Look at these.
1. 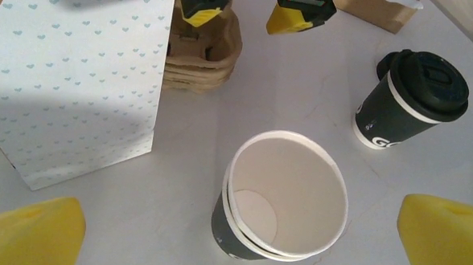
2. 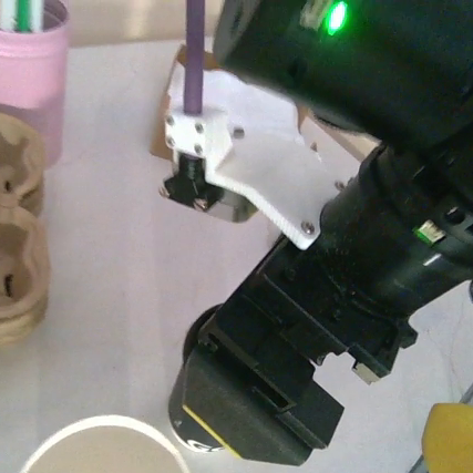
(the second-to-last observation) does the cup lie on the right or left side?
Right
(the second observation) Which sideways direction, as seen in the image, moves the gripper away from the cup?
Right
